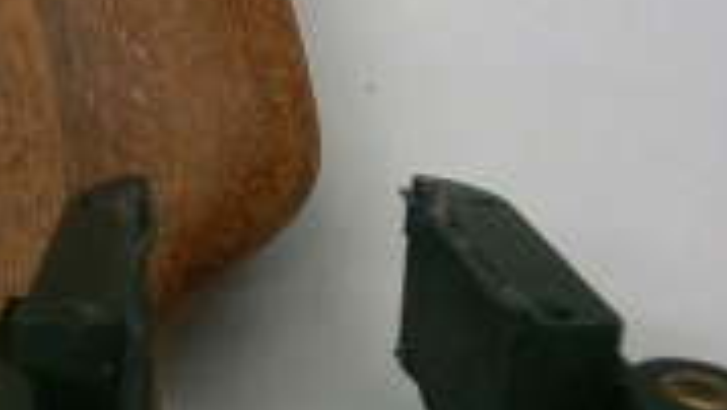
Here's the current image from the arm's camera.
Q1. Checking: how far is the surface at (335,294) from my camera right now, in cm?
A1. approx. 16 cm

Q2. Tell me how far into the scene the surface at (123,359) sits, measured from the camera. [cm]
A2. approx. 7 cm

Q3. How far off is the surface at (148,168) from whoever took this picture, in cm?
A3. approx. 12 cm

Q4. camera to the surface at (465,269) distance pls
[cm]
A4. approx. 9 cm

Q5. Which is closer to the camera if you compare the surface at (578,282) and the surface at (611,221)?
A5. the surface at (578,282)

